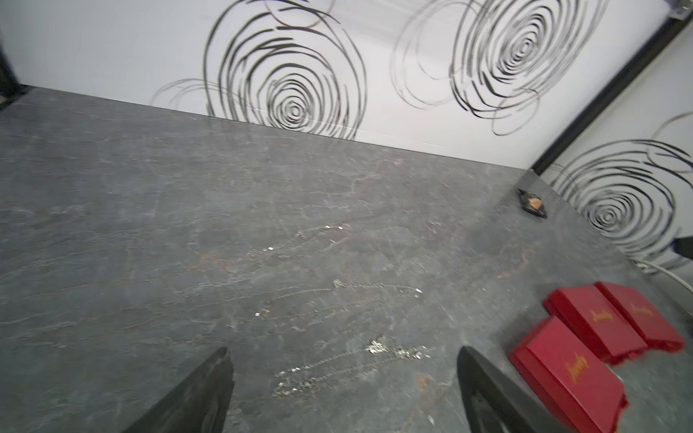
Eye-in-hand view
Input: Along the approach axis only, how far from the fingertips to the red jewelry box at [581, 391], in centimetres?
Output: around 8.7 centimetres
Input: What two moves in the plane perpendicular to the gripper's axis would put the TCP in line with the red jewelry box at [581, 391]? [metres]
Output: right: 0.249 metres and down: 0.178 metres
